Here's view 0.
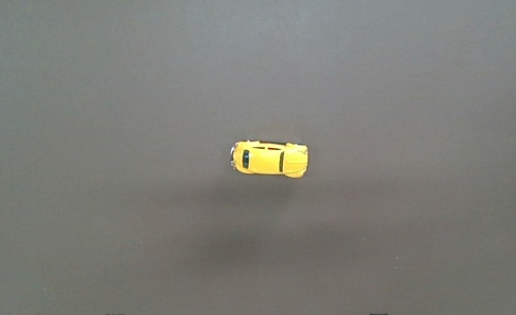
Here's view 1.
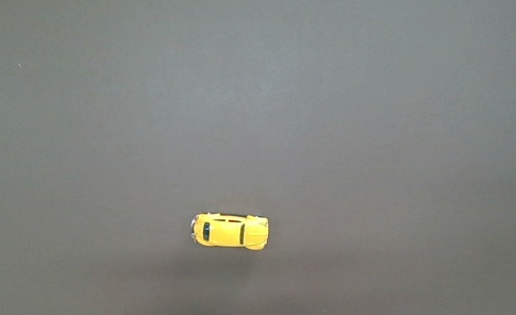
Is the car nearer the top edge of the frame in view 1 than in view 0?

no

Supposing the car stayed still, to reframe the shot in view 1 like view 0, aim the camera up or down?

down

